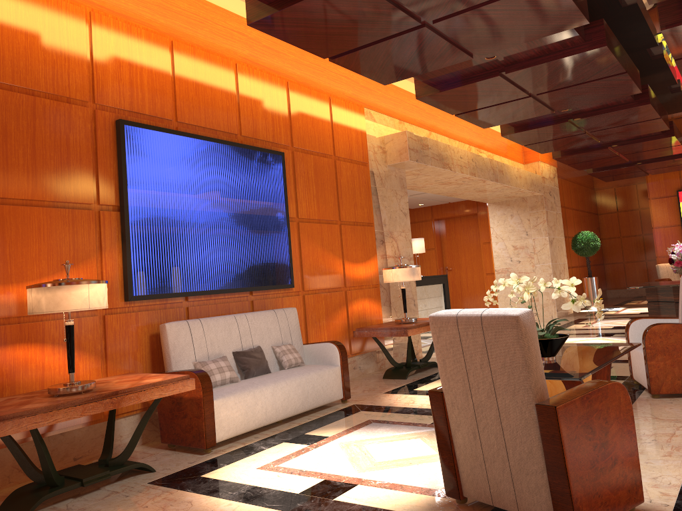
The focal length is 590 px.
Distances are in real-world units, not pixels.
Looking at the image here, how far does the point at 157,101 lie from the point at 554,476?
4219 mm

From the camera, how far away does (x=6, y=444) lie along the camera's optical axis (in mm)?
3480

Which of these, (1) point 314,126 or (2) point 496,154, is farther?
(2) point 496,154

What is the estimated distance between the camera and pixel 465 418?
2769 millimetres

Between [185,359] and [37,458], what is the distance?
1.18 meters

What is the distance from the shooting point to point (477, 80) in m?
6.69

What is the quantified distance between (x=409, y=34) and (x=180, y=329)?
3204mm

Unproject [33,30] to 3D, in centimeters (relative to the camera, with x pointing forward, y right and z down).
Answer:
(427, -222, -146)

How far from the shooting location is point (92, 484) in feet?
11.5

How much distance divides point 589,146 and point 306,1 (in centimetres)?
861

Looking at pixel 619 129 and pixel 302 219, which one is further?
pixel 619 129

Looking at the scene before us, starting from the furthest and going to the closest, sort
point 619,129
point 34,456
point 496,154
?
1. point 496,154
2. point 619,129
3. point 34,456

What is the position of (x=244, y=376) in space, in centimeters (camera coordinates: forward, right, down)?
(507, -83, 125)

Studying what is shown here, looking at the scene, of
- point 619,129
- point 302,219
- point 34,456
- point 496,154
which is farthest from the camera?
point 496,154

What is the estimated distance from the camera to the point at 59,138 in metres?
4.33

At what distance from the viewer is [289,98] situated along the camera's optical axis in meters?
6.61

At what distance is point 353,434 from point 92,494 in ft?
5.98

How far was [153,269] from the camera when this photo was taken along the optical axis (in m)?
4.80

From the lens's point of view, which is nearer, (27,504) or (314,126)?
(27,504)

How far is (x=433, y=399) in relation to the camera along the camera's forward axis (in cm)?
292

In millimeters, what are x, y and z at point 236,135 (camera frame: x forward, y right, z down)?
(5870, -1043, -961)

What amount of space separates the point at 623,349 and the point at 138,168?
3.96 metres

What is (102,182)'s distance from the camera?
15.0ft
